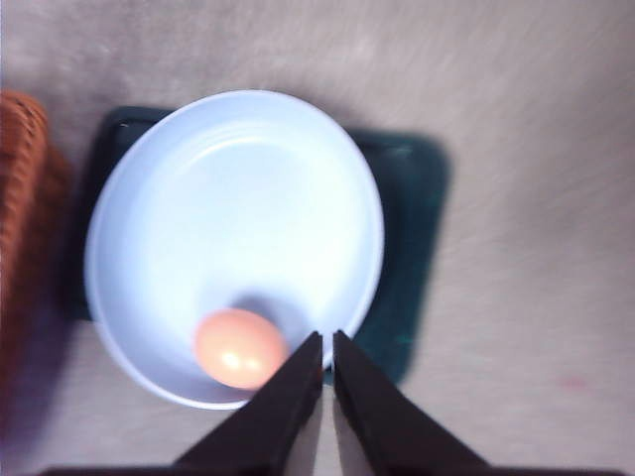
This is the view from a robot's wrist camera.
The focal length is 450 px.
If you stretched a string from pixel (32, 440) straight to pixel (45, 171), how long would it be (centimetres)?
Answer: roughly 19.8 centimeters
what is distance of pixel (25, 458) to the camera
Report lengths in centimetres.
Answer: roughly 32.9 centimeters
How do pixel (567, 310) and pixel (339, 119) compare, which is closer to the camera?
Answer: pixel (567, 310)
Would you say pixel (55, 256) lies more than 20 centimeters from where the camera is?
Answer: yes
